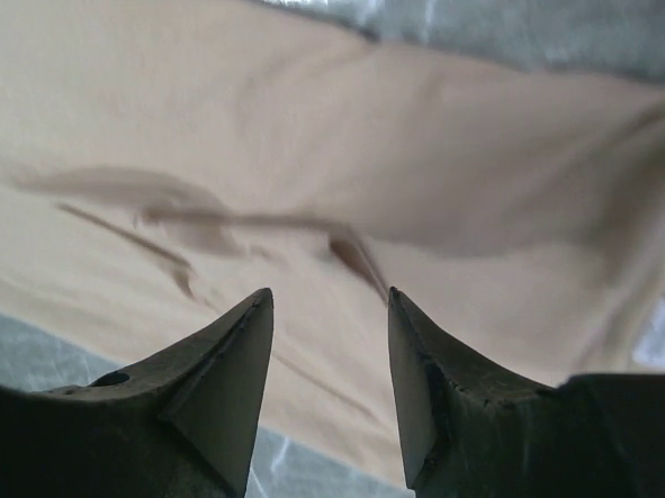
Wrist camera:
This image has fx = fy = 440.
(1) How far back is the spot at pixel 10,238 relative to the spot at pixel 108,109, as seen by the camera?
A: 94 millimeters
B: 135 millimeters
C: 45 millimeters
D: 65 millimeters
Solution: D
(2) What's the z-distance of the spot at pixel 167,241 from the camera?
A: 116 millimeters
B: 238 millimeters
Solution: B
(3) At what distance from the camera does the spot at pixel 243,319 appear?
A: 187 millimeters
B: 113 millimeters
Solution: B
(4) Depth check: is the spot at pixel 445,188 in front of the spot at pixel 64,244 from the camera's point of view?
A: No
B: Yes
Solution: B
(5) how far away is the spot at pixel 107,135 from the camera in this shot
A: 214 millimeters
B: 383 millimeters
Solution: A
(6) Calculate the distance from the spot at pixel 64,244 to the spot at pixel 243,319.
A: 319 millimeters
B: 200 millimeters
Solution: B
